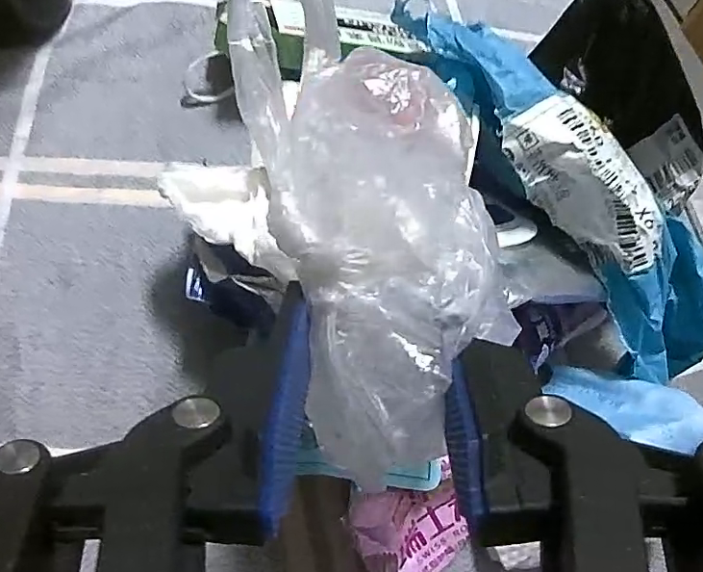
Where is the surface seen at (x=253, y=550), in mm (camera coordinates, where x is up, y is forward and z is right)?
(-95, 195, -35)

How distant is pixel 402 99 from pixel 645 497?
81 mm

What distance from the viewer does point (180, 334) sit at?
224mm

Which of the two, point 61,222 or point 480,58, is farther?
point 61,222

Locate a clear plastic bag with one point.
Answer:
[382,224]

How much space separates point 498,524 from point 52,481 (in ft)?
0.184

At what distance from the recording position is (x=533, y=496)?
0.070 m

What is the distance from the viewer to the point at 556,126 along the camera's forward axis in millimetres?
188

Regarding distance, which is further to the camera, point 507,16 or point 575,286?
point 507,16

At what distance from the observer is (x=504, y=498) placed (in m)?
0.069

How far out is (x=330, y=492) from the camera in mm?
212

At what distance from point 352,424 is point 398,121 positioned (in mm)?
60

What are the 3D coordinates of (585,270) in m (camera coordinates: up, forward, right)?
(0.004, 0.210, 0.087)

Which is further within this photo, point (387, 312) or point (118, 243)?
point (118, 243)

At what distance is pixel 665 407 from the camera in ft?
0.605

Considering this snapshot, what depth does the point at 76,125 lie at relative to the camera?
9.75 inches

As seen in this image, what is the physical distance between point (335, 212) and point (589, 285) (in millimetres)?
133

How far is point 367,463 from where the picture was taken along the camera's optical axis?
0.383ft
